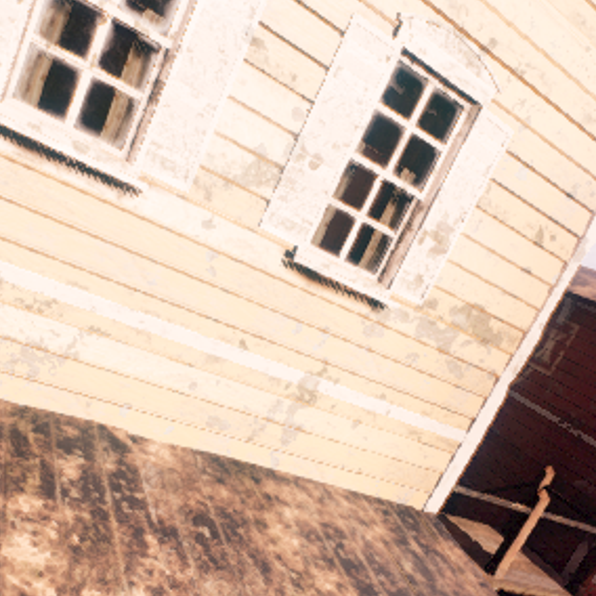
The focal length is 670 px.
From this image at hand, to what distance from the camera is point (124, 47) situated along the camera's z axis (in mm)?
11487

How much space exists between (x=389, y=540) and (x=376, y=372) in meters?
1.33

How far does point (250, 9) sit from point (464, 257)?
233cm

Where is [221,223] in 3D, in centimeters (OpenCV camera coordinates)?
(-50, -44, 449)

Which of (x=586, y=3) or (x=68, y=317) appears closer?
(x=68, y=317)

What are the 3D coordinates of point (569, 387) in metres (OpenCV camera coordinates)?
(4.87, 1.67, 12.06)

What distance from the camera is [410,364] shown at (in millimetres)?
5402

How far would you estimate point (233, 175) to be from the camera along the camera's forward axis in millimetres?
4430

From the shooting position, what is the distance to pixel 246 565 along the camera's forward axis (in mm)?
3782

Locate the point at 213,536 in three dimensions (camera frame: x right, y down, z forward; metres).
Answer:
(-0.52, 1.47, 3.90)

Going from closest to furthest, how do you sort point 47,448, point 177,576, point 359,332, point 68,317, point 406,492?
point 177,576
point 47,448
point 68,317
point 359,332
point 406,492

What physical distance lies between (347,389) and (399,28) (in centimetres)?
245

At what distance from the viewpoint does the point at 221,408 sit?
4843mm

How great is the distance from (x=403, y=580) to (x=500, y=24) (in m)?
3.84

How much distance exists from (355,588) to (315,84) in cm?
321

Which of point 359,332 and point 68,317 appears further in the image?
point 359,332

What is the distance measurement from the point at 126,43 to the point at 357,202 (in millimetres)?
5387

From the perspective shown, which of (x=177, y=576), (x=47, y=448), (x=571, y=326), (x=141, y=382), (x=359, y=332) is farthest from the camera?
(x=571, y=326)

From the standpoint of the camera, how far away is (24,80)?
13.1 feet

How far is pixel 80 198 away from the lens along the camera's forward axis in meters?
4.11

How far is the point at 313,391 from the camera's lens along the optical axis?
5.12 m

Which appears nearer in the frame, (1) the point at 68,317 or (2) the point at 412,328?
(1) the point at 68,317

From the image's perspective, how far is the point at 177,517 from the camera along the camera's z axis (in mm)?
3920
